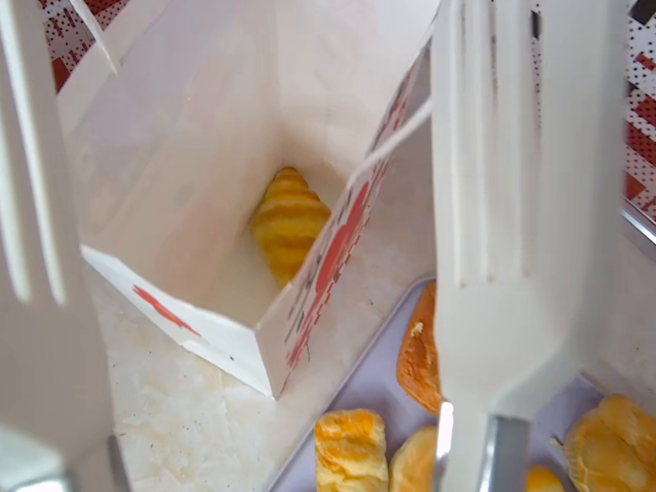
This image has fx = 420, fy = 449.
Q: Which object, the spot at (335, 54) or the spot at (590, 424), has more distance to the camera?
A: spot at (590, 424)
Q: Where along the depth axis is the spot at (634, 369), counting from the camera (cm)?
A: 41.0
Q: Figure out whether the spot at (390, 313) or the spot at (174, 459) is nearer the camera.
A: spot at (174, 459)
